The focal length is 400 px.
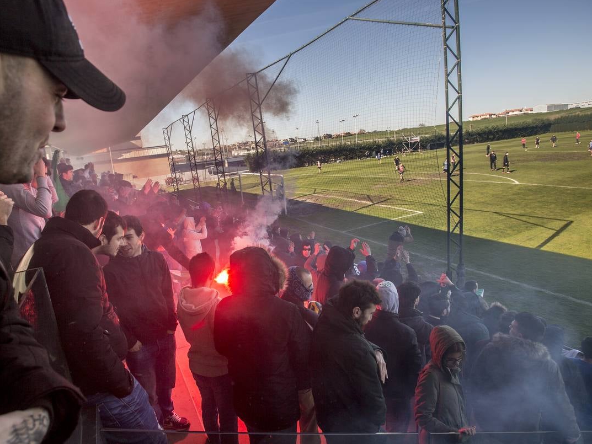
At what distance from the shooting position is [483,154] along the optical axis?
1543 inches

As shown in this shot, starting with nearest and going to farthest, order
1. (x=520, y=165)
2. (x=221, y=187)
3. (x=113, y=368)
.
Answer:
1. (x=113, y=368)
2. (x=221, y=187)
3. (x=520, y=165)

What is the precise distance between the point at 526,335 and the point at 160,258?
3022mm

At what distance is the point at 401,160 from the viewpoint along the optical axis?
1137 inches

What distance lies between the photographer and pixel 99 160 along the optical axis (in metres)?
31.8

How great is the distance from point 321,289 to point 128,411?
99.4 inches

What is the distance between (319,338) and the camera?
2.43m

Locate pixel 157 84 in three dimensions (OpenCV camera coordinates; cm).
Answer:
(-218, -217, 606)

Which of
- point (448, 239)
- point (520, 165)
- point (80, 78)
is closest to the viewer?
point (80, 78)

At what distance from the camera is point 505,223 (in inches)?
608

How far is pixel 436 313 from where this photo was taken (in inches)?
176

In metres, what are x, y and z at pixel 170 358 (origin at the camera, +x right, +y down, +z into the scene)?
(-1.01, 1.09, 3.06)

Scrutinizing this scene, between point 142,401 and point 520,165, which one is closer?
point 142,401

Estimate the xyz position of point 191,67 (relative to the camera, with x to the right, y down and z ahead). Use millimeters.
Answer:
(-1515, -2244, 5640)

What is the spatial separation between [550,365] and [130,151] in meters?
30.6

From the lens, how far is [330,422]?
242cm

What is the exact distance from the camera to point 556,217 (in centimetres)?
1609

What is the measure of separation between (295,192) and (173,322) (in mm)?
23375

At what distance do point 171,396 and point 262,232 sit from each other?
5.72 m

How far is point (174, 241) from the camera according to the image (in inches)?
221

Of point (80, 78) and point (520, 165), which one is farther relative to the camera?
point (520, 165)

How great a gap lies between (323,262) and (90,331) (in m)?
3.22

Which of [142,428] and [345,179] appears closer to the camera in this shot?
[142,428]
